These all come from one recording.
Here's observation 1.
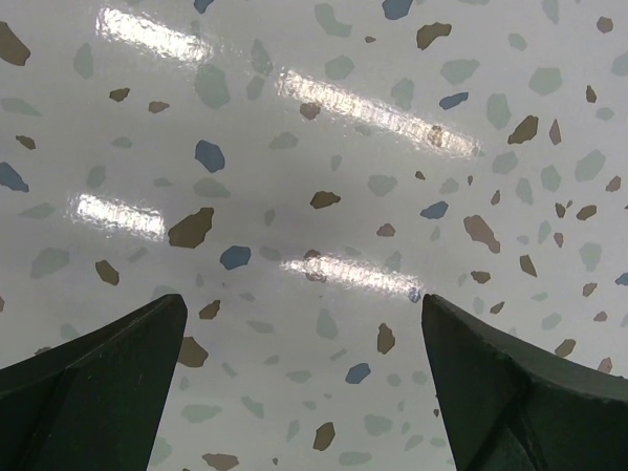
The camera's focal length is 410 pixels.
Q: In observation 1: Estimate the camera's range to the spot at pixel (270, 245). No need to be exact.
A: 21 centimetres
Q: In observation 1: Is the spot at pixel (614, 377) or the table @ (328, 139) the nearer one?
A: the spot at pixel (614, 377)
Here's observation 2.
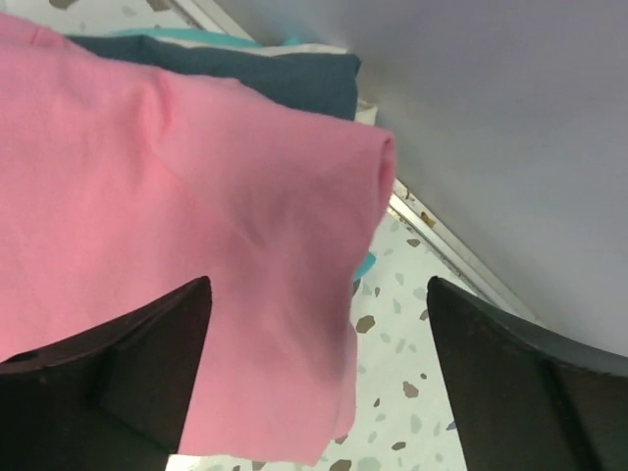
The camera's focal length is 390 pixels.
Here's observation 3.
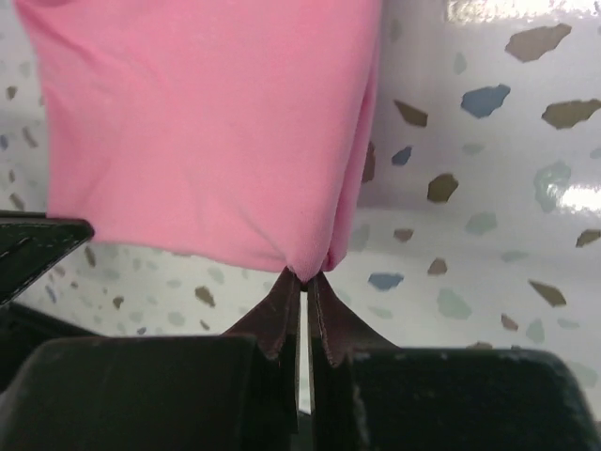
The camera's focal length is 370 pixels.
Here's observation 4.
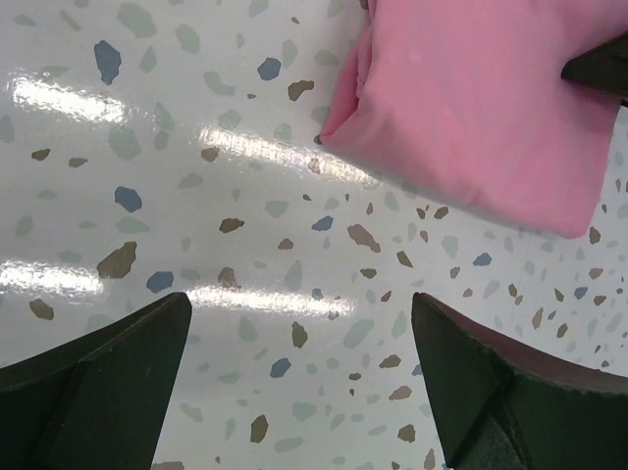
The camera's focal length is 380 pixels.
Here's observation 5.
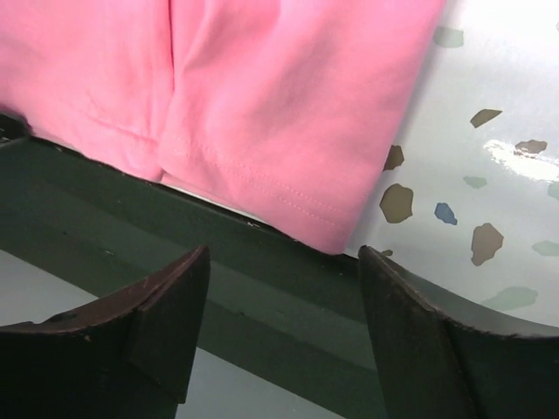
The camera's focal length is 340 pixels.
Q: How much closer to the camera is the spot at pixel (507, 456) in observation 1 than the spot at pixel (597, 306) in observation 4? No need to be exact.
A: 30 centimetres
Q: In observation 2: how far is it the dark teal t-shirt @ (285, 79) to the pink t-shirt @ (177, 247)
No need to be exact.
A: 11 centimetres
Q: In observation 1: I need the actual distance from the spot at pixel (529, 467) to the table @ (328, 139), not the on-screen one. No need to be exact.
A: 16 centimetres
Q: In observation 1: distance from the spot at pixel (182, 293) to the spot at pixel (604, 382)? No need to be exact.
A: 18 centimetres
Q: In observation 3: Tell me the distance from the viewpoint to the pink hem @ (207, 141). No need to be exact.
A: 21 centimetres
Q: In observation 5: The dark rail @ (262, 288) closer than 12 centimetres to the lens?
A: no
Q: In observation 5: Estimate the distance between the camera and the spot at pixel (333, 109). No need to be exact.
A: 14 centimetres
